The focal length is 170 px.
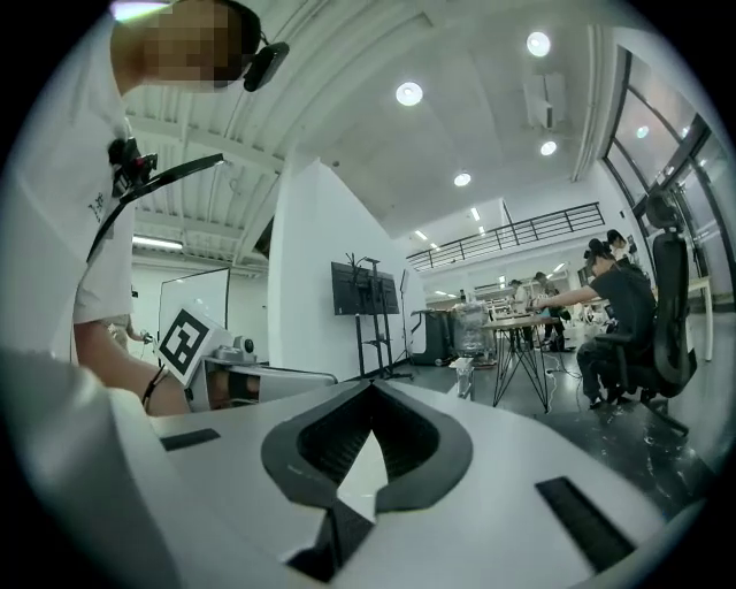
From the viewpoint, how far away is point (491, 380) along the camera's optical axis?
1837 millimetres

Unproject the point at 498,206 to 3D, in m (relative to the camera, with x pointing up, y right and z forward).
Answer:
(3.563, 4.875, 5.450)

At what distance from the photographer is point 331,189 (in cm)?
258.5

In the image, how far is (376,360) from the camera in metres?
2.731

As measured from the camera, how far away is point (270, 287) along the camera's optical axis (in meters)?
1.000

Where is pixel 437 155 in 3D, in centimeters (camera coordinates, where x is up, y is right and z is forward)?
(418.4, 189.9, 411.3)

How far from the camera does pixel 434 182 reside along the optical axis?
16.711 feet

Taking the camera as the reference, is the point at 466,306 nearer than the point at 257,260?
Yes

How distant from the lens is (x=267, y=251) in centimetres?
280.6

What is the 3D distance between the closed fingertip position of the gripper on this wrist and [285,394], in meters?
0.083

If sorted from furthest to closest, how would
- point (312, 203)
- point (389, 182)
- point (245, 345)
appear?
point (389, 182), point (312, 203), point (245, 345)

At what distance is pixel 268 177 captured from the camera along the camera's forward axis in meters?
1.607

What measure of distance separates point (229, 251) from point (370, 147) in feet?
14.498

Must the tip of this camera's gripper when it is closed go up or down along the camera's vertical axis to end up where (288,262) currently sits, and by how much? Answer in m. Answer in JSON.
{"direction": "up", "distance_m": 0.263}

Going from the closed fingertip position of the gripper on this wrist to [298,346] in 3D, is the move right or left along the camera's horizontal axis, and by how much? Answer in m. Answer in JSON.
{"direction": "left", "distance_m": 0.418}

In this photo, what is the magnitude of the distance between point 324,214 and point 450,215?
5.906m

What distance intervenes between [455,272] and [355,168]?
4.644 metres

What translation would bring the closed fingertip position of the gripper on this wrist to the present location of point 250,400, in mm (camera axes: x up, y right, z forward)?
(-44, -109, 24)

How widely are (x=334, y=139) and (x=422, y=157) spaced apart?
4524 mm

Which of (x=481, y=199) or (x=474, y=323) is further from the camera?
(x=481, y=199)

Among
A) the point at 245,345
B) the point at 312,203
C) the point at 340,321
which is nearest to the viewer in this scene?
the point at 245,345

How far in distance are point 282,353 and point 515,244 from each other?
6825mm

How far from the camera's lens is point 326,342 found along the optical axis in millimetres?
2081

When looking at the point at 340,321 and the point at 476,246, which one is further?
the point at 476,246

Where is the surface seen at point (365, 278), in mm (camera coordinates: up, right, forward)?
(261, -106, 2364)

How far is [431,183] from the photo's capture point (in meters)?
5.134

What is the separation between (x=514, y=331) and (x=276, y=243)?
13.940 feet
